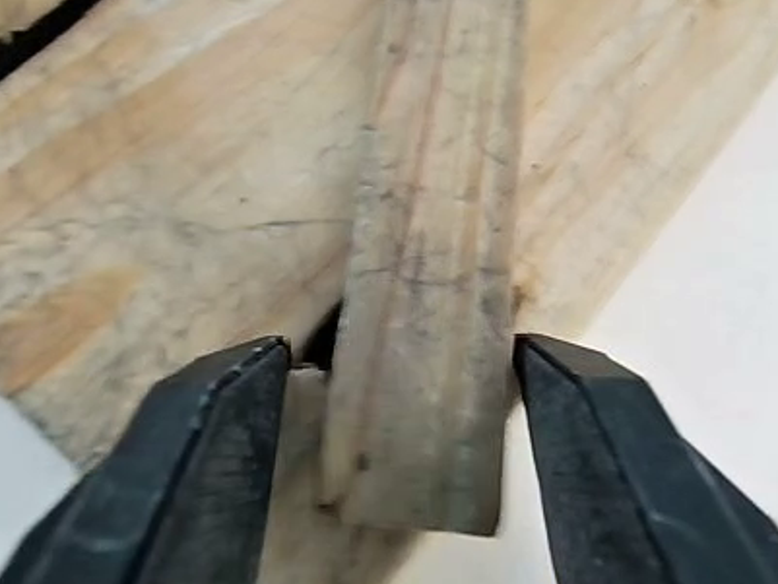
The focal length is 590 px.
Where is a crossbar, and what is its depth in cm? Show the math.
Position in the image: (429, 237)
Endpoints: (360, 180), (515, 194)
Apparent size = √((515 - 360)² + (194 - 180)²) = 156 px
Physical size ≈ 2.8 cm
Distance = focal length · physical size / apparent size = 590 · 2.8 / 156 = 10.6 cm
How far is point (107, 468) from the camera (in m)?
0.062
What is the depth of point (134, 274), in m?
0.111
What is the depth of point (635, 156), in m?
0.120
